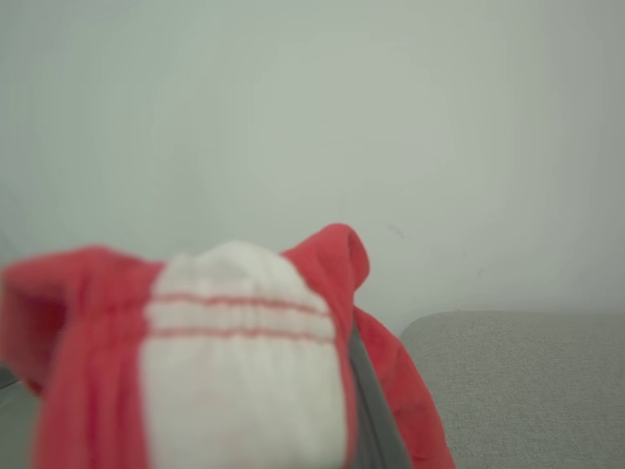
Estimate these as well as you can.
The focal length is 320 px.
Estimate how far from the lens the surface at (x=39, y=126) is. No need to be exact. Answer: It's 70 centimetres away.
distance camera the surface at (x=472, y=246)
No need to be exact. Answer: I'd say 59 centimetres.
From the camera, how far is the surface at (x=73, y=113)? No need to be exact. Answer: The camera is 67 centimetres from the surface at (x=73, y=113).
Guess how far the surface at (x=508, y=153) is from the lens. No need to be exact. Answer: Estimated at 53 centimetres.
